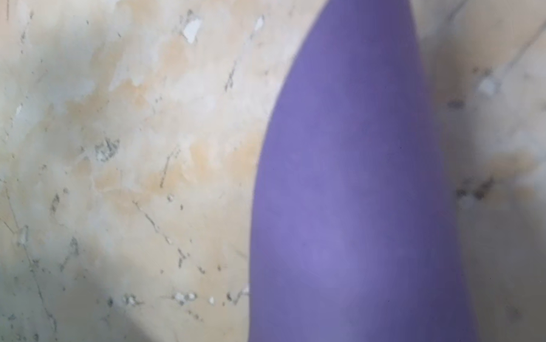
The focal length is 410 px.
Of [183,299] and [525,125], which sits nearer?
[525,125]

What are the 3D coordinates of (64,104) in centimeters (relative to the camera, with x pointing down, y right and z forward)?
(-2.6, -8.7, 16.1)

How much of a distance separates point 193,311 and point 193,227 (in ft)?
0.074

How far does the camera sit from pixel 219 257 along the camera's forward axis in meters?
0.110

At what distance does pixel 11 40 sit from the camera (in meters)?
0.193

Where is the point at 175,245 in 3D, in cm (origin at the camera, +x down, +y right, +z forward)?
(2.1, -3.0, 11.9)

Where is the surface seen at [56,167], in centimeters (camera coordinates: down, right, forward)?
(-0.2, -9.2, 16.3)

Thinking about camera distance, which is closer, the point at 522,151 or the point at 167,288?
the point at 522,151

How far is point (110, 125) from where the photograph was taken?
0.464ft

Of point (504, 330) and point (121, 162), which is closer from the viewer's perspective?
point (504, 330)

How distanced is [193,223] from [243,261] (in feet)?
0.067

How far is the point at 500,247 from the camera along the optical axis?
7.5cm

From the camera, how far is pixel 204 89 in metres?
0.116

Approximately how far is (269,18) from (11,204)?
0.162 metres

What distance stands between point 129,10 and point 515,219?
125 millimetres

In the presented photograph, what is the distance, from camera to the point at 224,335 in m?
0.107

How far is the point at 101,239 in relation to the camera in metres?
0.142

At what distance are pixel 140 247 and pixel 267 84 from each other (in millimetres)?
65

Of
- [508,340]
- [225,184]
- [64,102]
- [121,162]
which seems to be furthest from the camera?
[64,102]

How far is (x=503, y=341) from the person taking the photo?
0.074 m

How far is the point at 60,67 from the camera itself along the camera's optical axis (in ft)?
0.538

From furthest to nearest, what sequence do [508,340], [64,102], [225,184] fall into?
[64,102]
[225,184]
[508,340]

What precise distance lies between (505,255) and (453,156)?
0.059ft
